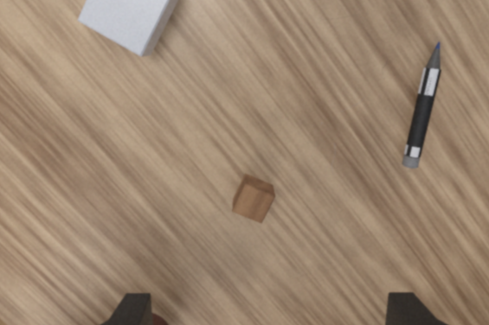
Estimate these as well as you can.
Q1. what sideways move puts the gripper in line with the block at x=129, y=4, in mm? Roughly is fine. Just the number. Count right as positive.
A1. -76

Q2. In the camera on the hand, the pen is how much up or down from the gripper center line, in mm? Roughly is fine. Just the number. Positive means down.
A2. -57

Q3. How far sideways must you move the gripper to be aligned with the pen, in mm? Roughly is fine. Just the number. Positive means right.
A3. 110

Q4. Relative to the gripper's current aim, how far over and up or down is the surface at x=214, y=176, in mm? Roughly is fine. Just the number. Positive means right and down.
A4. (-30, -5)

